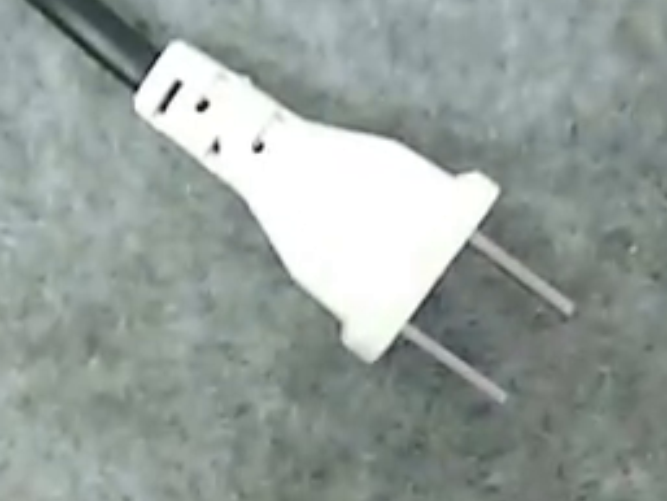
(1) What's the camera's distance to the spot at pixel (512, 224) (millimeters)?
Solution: 142mm.
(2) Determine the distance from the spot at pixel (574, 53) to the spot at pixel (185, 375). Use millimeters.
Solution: 60mm.
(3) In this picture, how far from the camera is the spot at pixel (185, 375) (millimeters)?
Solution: 139mm.
